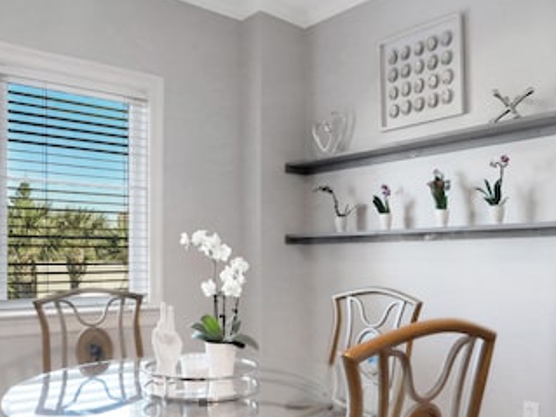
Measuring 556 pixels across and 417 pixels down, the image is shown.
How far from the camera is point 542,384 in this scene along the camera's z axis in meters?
2.54

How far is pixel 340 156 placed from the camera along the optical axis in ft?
10.8

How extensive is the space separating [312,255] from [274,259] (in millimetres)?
286

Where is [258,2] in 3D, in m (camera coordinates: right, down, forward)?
(-0.12, -1.21, 3.51)

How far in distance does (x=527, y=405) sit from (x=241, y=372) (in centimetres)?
142

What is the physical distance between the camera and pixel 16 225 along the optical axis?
8.90ft

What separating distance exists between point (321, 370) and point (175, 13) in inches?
88.3

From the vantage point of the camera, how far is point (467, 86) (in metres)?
2.91

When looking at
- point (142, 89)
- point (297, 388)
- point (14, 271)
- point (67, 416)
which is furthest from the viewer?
point (142, 89)

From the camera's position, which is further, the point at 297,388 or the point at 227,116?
the point at 227,116

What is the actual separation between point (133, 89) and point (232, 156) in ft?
2.33

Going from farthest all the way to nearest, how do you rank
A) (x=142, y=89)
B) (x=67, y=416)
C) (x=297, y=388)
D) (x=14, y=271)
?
1. (x=142, y=89)
2. (x=14, y=271)
3. (x=297, y=388)
4. (x=67, y=416)

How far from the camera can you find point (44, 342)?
2244 mm

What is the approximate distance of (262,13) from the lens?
11.6 ft

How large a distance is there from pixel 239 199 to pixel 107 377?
1784mm

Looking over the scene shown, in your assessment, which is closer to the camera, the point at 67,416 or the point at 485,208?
the point at 67,416

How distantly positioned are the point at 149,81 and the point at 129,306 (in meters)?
1.23

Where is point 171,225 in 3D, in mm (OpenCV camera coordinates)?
(-602, 102, 3197)

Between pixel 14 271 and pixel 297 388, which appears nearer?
pixel 297 388

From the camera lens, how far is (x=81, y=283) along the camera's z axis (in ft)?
9.53

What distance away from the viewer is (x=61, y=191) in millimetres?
2883

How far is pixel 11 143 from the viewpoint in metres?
2.74

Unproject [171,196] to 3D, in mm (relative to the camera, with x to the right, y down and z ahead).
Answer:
(-603, -64, 3213)
